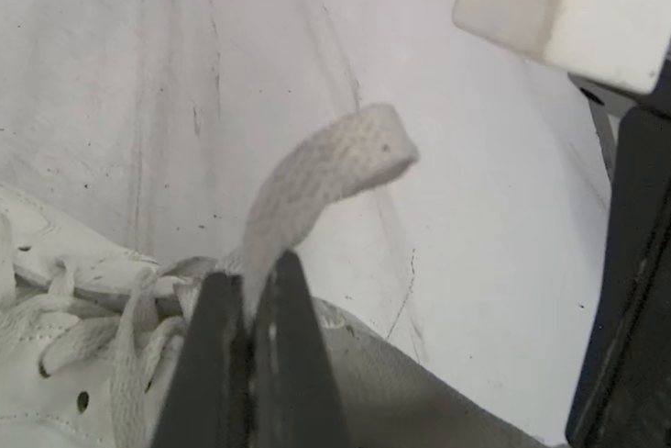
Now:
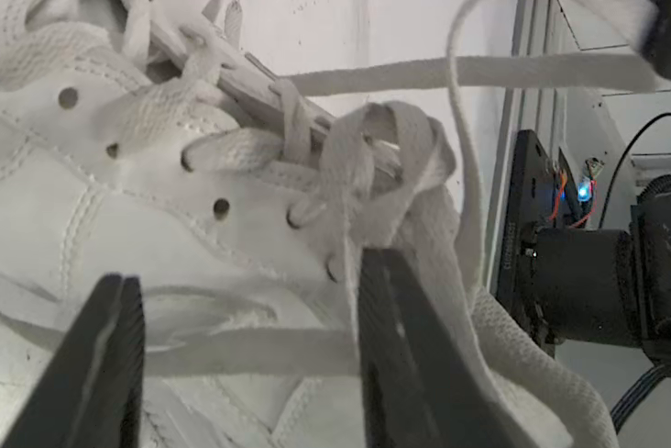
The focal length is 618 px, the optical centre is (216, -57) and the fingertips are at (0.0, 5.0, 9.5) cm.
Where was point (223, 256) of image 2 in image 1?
[93, 446]
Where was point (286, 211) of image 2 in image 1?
[128, 379]
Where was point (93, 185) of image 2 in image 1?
out of view
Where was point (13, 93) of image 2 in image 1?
out of view
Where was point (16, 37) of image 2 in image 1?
out of view
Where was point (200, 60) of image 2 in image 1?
[60, 280]
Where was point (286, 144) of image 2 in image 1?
[123, 320]
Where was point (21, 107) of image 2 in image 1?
out of view
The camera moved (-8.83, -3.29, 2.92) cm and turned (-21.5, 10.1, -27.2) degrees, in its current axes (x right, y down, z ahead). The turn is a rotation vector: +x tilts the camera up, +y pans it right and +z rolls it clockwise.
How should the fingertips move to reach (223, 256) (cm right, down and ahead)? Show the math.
In image 1: (93, 446)
Lens distortion: small
Without the rotation = (93, 446) rotated by (21.5, -10.1, 27.2) degrees = (-137, 51)
Parallax in x = -137 - 223 = -360 px
Pixels from centre = -137 - 216 = -353 px
Depth = (focal length * move right - pixels from centre * move ahead) / parallax = (618 * (-8.83) - (-353) * 2.92) / (-360) = (-5456.94 - (-1030.76)) / (-360) = -4426.18 / (-360) = 12.3 cm
Right of the camera ≈ 0.1 cm
Down from the camera ≈ 5.8 cm
Offset = (right, down, depth) - fingertips = (0.1, 5.8, 12.3) - (0.0, 5.0, 9.5) = (0.1, 0.8, 2.8) cm
Between the fingers? no
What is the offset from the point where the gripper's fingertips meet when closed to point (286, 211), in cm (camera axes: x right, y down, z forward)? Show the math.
In image 1: (128, 379)
Lens distortion: small
Without the rotation = (128, 379) rotated by (21.5, -10.1, 27.2) degrees = (-87, 16)
Parallax in x = -87 - 286 = -373 px
Pixels from centre = -87 - 216 = -303 px
Depth = (focal length * move right - pixels from centre * move ahead) / parallax = (618 * (-8.83) - (-303) * 2.92) / (-373) = (-5456.94 - (-884.76)) / (-373) = -4572.18 / (-373) = 12.3 cm
Right of the camera ≈ 1.4 cm
Down from the camera ≈ 5.0 cm
Offset = (right, down, depth) - fingertips = (1.4, 5.0, 12.3) - (0.0, 5.0, 9.5) = (1.4, 0.0, 2.8) cm
Between the fingers? no
